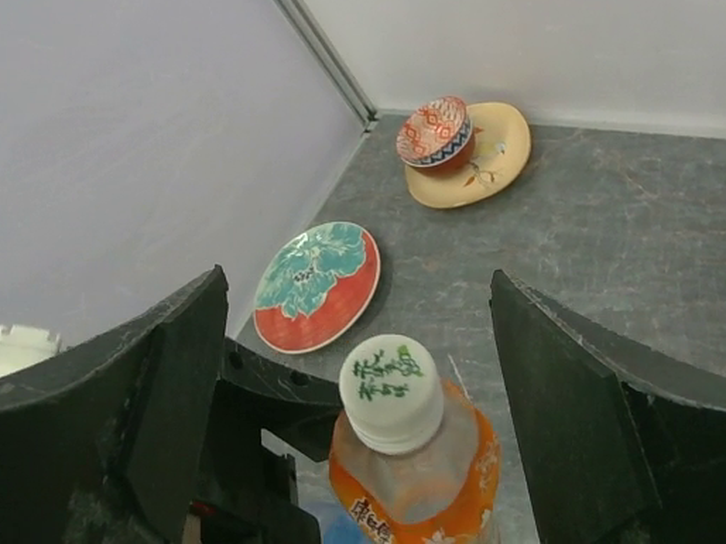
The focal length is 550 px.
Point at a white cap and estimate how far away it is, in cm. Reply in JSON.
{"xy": [391, 392], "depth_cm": 16.9}
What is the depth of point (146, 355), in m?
0.09
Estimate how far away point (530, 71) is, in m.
0.78
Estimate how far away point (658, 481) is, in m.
0.07
